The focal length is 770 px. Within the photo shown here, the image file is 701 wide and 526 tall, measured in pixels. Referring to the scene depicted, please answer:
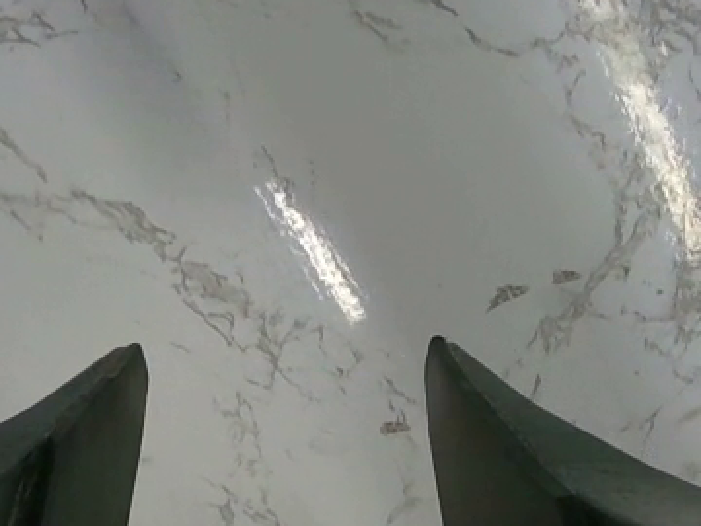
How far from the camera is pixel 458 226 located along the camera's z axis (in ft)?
0.811

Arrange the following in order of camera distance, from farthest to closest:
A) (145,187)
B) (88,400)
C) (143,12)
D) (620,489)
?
(145,187) > (143,12) > (88,400) > (620,489)

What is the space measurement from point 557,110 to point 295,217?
86mm

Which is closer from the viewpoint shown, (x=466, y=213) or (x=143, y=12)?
(x=143, y=12)

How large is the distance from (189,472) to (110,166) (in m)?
0.118

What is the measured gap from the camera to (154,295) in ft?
0.815

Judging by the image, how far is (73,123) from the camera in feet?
0.736

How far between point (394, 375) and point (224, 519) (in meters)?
0.088

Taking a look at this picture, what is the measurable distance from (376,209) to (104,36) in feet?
0.318

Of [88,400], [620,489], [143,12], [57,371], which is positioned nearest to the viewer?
[620,489]

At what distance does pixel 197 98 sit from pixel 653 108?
0.137 metres

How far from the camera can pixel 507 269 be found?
0.834 feet

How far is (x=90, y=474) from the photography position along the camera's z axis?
0.105 metres

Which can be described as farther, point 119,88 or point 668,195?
point 668,195

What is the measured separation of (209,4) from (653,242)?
158 mm

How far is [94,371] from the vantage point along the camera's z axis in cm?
12.3

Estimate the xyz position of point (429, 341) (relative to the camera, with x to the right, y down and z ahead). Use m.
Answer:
(0.026, 0.027, 0.262)

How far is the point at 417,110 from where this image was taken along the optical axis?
23.1 cm

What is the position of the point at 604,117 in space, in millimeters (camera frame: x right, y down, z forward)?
(76, -44, 237)

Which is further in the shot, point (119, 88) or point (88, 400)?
point (119, 88)

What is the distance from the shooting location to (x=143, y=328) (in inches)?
9.97

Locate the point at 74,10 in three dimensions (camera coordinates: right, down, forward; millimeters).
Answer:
(-79, -72, 212)

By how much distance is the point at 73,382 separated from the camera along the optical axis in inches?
4.58
